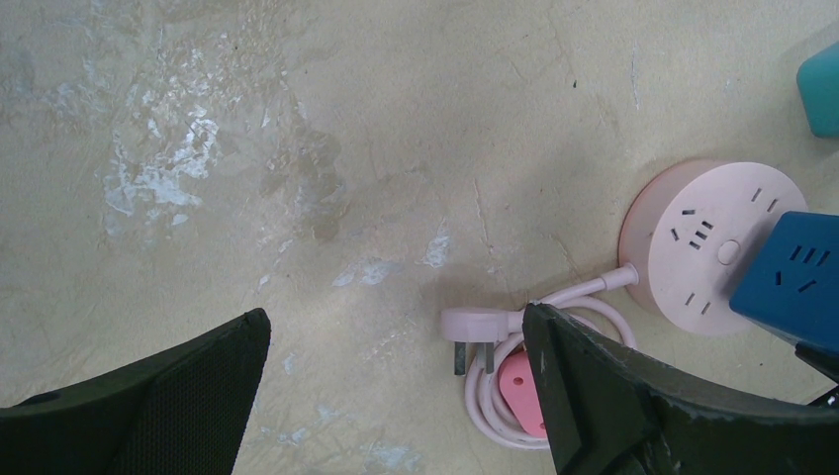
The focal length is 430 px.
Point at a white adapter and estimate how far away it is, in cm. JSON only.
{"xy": [706, 212], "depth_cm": 22.6}
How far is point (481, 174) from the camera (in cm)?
23.5
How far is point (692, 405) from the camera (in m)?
0.064
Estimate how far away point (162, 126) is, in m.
0.208
